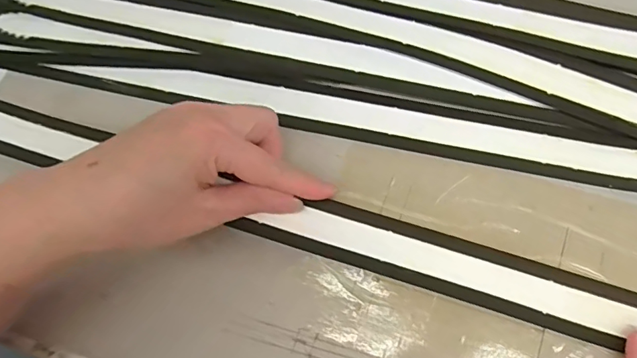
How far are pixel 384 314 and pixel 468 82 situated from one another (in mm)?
157

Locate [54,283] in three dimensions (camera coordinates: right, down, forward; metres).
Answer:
(-0.157, 0.065, 0.338)

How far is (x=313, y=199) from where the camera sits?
314mm

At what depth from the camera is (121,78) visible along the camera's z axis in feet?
1.257

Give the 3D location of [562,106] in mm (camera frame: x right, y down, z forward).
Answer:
(155, -46, 296)

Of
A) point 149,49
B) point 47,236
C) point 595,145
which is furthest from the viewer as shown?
point 149,49

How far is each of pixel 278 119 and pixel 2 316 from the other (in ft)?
0.580

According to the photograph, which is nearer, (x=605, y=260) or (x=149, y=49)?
(x=605, y=260)

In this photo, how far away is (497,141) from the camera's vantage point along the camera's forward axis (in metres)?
0.307

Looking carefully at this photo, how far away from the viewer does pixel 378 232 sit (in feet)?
1.011

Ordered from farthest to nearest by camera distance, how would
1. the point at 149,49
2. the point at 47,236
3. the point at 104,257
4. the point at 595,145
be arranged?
1. the point at 149,49
2. the point at 104,257
3. the point at 595,145
4. the point at 47,236

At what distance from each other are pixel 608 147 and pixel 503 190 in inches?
2.88

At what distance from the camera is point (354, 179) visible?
32.0cm

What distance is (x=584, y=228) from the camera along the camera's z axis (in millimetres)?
280

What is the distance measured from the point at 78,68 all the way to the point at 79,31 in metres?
0.026

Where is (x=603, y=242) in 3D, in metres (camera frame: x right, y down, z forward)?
(0.172, 0.039, 0.276)

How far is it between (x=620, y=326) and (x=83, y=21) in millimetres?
408

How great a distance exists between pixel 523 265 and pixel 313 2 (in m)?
0.228

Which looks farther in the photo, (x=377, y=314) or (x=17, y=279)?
(x=377, y=314)

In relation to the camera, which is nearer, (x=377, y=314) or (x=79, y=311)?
(x=377, y=314)

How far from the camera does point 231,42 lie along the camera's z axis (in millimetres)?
361

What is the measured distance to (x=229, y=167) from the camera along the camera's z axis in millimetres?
280

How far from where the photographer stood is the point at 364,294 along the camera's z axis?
0.300 metres
